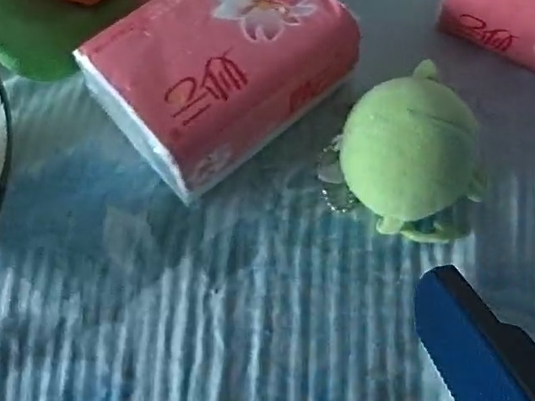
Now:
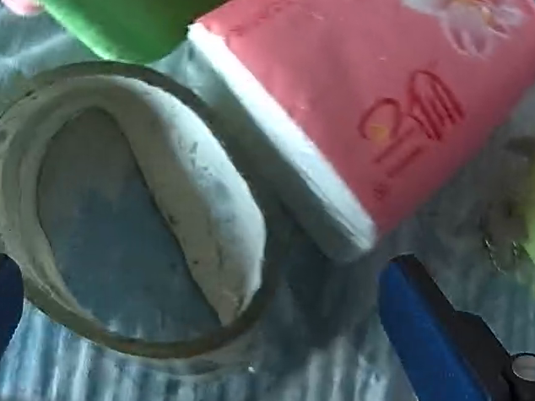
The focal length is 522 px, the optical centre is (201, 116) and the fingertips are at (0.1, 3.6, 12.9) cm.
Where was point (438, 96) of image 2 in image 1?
[227, 71]
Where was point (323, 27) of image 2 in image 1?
[150, 39]
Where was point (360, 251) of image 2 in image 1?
[181, 188]
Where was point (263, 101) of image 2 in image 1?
[109, 92]
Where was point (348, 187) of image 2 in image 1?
[150, 134]
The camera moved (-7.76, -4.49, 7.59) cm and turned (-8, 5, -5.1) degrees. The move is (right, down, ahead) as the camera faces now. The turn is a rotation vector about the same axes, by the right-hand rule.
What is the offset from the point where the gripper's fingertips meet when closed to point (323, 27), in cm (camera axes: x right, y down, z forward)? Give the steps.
Match in image 1: (150, 39)
Lens distortion: small
Without the rotation = (150, 39) rotated by (8, -5, 5.1) degrees = (112, -45)
Shift in x = 112 - 323 = -211 px
Pixels from centre = 112 - 201 = -89 px
Depth = (focal length * move right - pixels from centre * move ahead) / shift = (522 * (-7.76) - (-89) * 7.59) / (-211) = (-4050.72 - (-675.51)) / (-211) = -3375.21 / (-211) = 16.0 cm
Right of the camera: about 3.9 cm
Down from the camera: about -2.8 cm
From the fingertips = (right, down, depth) - fingertips = (3.9, -2.8, 16.0) - (0.1, 3.6, 12.9) = (3.8, -6.4, 3.1) cm
Between the fingers? no
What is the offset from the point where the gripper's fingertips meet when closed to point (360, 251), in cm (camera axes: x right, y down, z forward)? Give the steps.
Match in image 1: (181, 188)
Lens distortion: significant, but it mostly cancels in the depth
Without the rotation = (181, 188) rotated by (8, -5, 5.1) degrees = (132, 111)
Shift in x = 132 - 360 = -228 px
Pixels from centre = 132 - 201 = -69 px
Depth = (focal length * move right - pixels from centre * move ahead) / shift = (522 * (-7.76) - (-69) * 7.59) / (-228) = (-4050.72 - (-523.71)) / (-228) = -3527.01 / (-228) = 15.5 cm
Right of the camera: about 5.0 cm
Down from the camera: about 4.2 cm
From the fingertips = (right, down, depth) - fingertips = (5.0, 4.2, 15.5) - (0.1, 3.6, 12.9) = (4.9, 0.6, 2.6) cm
Between the fingers? no
